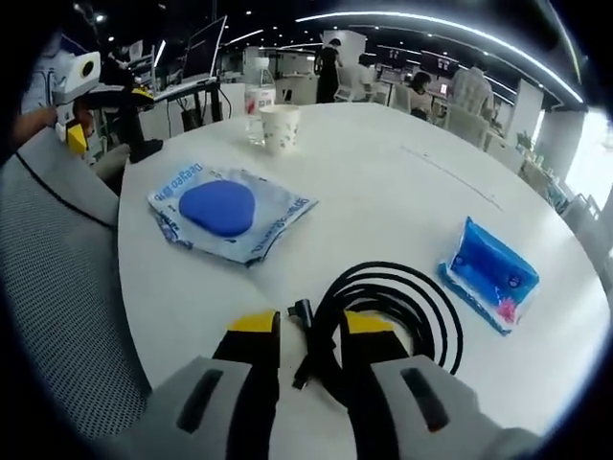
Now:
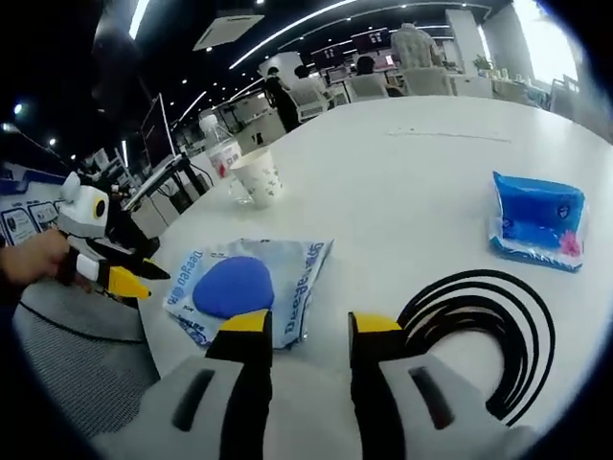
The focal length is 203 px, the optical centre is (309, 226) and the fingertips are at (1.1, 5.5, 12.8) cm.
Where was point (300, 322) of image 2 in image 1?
[268, 246]
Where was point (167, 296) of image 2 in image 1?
[155, 192]
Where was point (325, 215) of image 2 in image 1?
[319, 182]
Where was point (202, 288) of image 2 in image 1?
[191, 196]
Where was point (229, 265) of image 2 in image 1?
[223, 186]
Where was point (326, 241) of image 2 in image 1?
[311, 200]
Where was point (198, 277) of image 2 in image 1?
[191, 186]
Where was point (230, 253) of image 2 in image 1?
[227, 177]
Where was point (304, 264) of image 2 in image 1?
[287, 209]
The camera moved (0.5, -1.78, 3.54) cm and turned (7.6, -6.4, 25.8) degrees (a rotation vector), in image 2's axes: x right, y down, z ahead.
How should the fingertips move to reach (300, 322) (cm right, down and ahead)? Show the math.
Same point in image 1: (268, 246)
Lens distortion: too large to triangulate
Depth ≈ 12.5 cm
Right of the camera ≈ -0.7 cm
Down from the camera ≈ 6.4 cm
Offset = (right, down, depth) - fingertips = (-0.7, 6.4, 12.5) - (1.1, 5.5, 12.8) = (-1.8, 0.9, -0.3) cm
Between the fingers? yes
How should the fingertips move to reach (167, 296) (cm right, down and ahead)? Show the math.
Same point in image 1: (155, 192)
Lens distortion: large, but it has little effect on this depth
With the camera's turn undone = (155, 192) rotated by (-7.6, 6.4, -25.8) degrees = (193, 281)
Disparity in x = 193 - 167 = 26 px
Pixels from centre = 193 - 309 = -116 px
Depth = (focal length · move right - pixels from centre · move ahead) / disparity = (203 · 0.5 - (-116) · 3.54) / 26 = (101.5 - (-410.64)) / 26 = 512.14 / 26 = 19.7 cm
Right of the camera ≈ -18.0 cm
Down from the camera ≈ 8.9 cm
Offset = (right, down, depth) - fingertips = (-18.0, 8.9, 19.7) - (1.1, 5.5, 12.8) = (-19.1, 3.4, 6.9) cm
Between the fingers? no
